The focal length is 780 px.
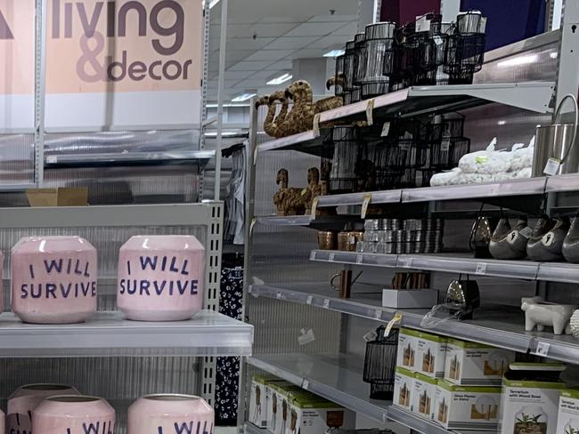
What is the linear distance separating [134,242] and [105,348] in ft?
0.54

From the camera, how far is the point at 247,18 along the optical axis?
882 cm

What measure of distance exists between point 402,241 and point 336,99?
3.26 ft

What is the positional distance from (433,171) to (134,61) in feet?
4.72

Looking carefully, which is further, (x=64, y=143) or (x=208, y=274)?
(x=64, y=143)

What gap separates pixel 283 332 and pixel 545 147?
2.76 meters

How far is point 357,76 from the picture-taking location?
3.19 metres

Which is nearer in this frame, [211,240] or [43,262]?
[43,262]

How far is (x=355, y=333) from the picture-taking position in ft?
14.5

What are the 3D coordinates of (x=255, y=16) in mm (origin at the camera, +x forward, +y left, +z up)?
(8750, 386, 2259)

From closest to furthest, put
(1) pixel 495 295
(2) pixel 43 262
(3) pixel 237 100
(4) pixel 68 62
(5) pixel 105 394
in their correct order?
(2) pixel 43 262 < (5) pixel 105 394 < (1) pixel 495 295 < (4) pixel 68 62 < (3) pixel 237 100

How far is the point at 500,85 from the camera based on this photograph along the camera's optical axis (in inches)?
102

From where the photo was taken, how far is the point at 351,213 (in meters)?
4.15

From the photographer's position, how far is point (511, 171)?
246cm

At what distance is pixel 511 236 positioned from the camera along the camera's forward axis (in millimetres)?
2408

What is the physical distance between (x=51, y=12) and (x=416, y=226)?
1969mm

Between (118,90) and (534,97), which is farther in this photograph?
(118,90)

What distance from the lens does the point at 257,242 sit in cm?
480

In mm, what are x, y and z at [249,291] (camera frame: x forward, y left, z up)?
(4562, 232, -436)

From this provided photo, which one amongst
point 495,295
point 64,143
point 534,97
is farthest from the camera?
point 64,143

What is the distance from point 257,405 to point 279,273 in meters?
0.80

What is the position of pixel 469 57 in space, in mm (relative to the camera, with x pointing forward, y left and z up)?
(2775, -643, 570)

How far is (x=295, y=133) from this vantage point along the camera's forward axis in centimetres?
400
